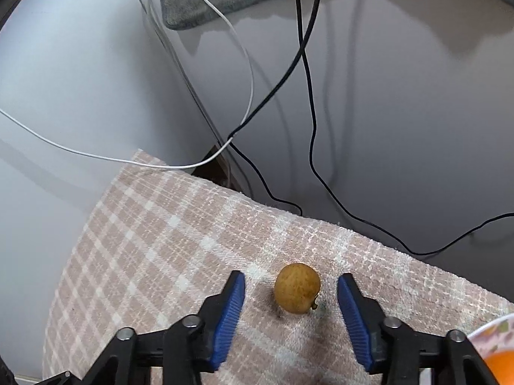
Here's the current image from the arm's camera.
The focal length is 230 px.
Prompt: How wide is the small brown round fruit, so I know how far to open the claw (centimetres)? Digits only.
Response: 2.6

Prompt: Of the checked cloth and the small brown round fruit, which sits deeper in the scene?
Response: checked cloth

